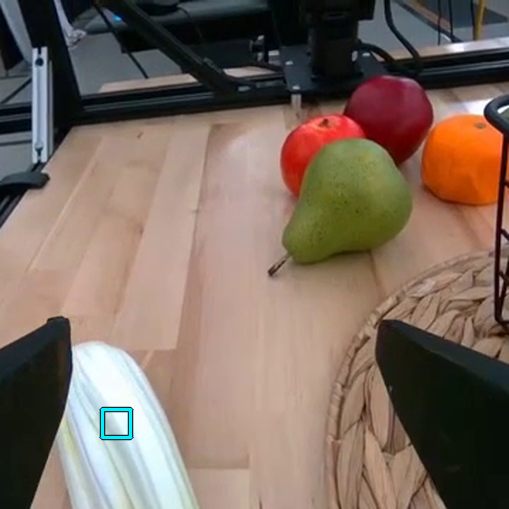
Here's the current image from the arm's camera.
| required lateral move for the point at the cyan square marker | left |
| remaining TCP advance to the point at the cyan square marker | 72 mm |
